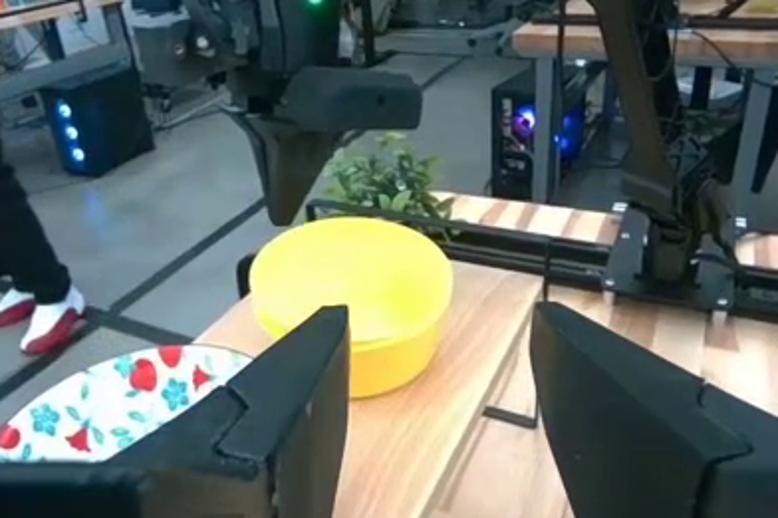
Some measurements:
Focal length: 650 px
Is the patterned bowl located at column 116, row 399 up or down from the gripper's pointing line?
down
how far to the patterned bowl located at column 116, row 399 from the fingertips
approx. 22.6 centimetres
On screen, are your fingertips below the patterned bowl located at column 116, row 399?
no
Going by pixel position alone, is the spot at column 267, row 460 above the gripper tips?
no
